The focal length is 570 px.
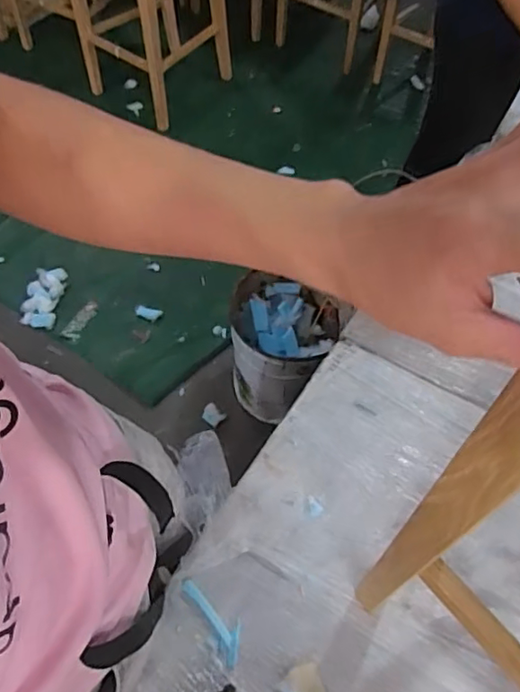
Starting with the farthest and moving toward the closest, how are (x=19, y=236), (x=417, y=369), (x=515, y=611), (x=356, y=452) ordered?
(x=19, y=236) → (x=417, y=369) → (x=356, y=452) → (x=515, y=611)

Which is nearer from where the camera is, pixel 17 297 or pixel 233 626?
pixel 233 626

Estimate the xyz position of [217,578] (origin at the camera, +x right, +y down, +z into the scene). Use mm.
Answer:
(-53, 297, 734)

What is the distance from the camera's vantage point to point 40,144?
30.4 cm

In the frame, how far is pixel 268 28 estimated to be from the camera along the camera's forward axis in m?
2.61

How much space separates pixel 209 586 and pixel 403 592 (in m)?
0.24

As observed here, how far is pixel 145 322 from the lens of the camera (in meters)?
1.69

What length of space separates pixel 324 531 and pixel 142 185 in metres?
0.59

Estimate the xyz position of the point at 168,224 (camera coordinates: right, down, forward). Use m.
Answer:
(-0.048, -0.064, 0.306)

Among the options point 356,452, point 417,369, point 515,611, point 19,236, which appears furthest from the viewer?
point 19,236

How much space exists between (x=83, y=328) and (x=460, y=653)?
1.32 metres

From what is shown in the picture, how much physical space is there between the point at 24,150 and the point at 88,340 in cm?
140.1

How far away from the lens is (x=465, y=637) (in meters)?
0.69

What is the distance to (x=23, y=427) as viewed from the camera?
345mm

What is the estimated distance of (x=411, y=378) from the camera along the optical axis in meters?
0.91

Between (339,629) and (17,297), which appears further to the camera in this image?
(17,297)

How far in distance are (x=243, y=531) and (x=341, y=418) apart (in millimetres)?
223

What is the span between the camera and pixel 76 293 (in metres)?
1.74

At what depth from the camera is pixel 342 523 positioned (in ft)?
2.53

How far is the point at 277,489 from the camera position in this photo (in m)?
0.80

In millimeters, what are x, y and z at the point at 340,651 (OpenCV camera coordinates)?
(98, 368, 689)

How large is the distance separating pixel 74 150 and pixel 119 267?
1524mm
